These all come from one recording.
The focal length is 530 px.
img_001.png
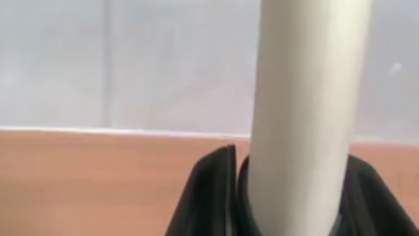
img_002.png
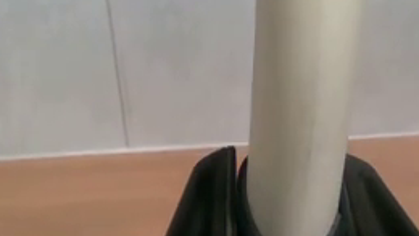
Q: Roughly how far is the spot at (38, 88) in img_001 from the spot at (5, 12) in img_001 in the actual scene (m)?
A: about 0.111m
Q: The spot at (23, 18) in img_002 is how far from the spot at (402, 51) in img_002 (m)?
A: about 0.494m
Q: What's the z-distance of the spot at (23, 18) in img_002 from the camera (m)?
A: about 0.658m
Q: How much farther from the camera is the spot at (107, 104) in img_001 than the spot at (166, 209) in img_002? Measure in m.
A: 0.131m
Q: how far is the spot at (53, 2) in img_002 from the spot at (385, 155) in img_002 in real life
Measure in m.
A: about 0.472m
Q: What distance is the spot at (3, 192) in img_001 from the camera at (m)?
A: about 0.662m
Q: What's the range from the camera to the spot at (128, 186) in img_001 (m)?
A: about 0.709m
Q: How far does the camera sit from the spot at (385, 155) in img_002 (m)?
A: about 0.723m
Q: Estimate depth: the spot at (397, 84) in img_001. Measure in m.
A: about 0.795m
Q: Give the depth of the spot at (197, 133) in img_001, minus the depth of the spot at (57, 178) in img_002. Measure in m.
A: 0.132m
